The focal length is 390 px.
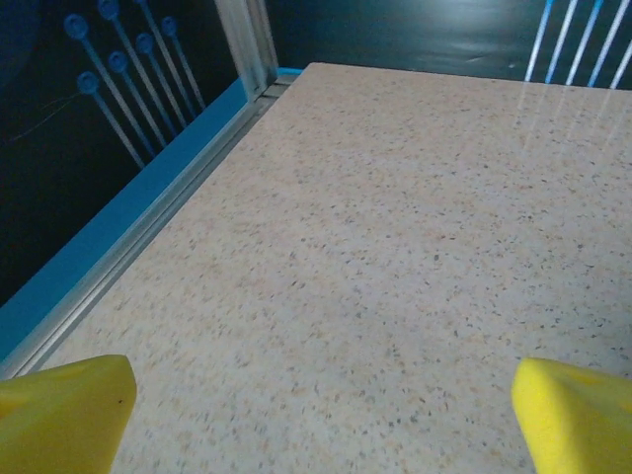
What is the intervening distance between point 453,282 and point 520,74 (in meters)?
0.268

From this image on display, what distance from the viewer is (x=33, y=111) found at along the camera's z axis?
30.4 cm

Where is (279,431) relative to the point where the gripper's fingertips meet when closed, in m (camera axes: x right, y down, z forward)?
(-0.021, 0.074, 0.120)

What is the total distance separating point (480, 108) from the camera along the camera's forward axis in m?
0.374

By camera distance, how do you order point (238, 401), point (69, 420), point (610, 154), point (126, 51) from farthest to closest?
point (126, 51) > point (610, 154) > point (238, 401) > point (69, 420)

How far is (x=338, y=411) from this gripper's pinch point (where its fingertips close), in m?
0.138

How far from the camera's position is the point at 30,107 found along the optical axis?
0.991 feet

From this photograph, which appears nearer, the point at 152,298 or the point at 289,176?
the point at 152,298

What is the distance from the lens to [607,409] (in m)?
0.065

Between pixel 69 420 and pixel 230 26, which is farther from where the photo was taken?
pixel 230 26

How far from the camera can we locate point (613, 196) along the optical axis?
0.281m

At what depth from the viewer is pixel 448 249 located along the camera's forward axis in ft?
0.897

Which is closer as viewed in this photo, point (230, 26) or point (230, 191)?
point (230, 191)

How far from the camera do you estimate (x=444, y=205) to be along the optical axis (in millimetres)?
300

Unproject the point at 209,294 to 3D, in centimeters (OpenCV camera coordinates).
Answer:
(-7.7, 4.2, 28.0)

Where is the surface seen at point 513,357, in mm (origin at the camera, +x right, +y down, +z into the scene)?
(113, 70, 219)

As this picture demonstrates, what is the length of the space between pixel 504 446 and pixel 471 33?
0.372m

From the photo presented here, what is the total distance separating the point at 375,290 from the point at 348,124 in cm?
19.6

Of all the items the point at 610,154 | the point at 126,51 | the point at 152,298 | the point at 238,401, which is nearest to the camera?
the point at 238,401

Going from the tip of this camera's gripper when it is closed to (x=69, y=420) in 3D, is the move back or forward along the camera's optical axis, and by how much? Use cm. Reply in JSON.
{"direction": "back", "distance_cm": 2.1}

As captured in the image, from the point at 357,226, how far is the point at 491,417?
0.155 meters

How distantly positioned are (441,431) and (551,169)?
0.227 metres

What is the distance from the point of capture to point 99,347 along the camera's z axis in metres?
0.266

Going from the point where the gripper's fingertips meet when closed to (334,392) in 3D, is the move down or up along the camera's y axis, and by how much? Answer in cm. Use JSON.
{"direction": "down", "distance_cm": 5.6}

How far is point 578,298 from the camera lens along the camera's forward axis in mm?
235

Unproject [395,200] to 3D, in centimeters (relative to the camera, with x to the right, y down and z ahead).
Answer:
(6.4, -2.9, 31.2)

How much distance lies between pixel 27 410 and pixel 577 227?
0.312 meters
